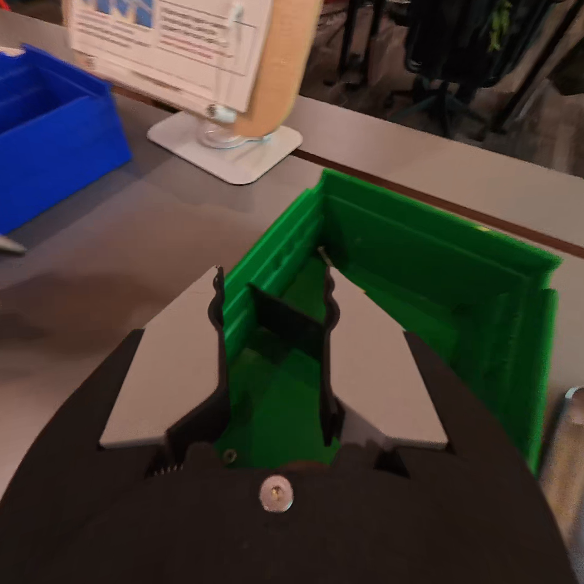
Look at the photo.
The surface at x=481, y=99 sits 216.1 cm from the camera.
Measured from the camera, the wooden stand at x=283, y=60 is 27.8 cm away.
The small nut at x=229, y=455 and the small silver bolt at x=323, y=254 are 23.4 cm apart.
